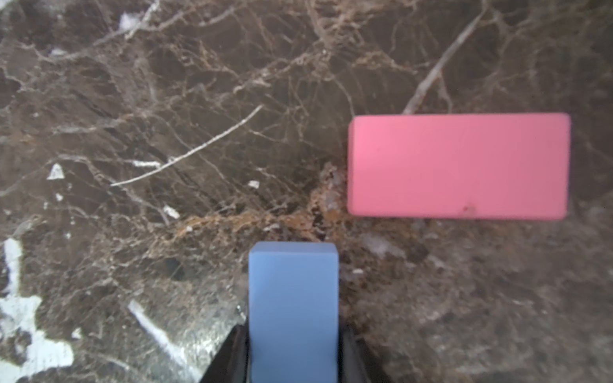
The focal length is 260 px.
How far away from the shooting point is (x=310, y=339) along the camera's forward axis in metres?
0.084

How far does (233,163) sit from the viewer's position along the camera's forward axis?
99 millimetres

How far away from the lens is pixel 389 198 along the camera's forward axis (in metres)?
0.082

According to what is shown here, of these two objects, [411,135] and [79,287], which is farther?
[79,287]

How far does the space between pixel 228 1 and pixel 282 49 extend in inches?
1.05

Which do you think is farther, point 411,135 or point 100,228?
point 100,228

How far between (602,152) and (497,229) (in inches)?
1.60

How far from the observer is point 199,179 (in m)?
0.099

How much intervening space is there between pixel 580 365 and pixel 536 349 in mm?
15

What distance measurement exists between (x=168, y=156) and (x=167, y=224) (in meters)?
0.025

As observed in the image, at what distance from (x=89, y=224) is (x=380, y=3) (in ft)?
0.445

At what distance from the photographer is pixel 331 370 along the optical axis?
0.275 ft

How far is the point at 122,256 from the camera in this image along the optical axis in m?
0.102

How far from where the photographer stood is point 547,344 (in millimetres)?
97

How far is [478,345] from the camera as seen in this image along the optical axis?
9.8cm

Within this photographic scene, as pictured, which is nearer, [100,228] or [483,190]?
[483,190]

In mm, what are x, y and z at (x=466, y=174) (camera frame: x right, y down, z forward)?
(47, -5, 81)

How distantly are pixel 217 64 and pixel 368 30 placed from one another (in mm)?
56

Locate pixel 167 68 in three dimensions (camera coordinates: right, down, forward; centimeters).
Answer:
(-5.3, -4.4, 9.8)

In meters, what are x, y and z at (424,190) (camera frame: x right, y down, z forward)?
(0.035, 0.000, 0.082)

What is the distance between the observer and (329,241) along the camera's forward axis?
0.098 metres
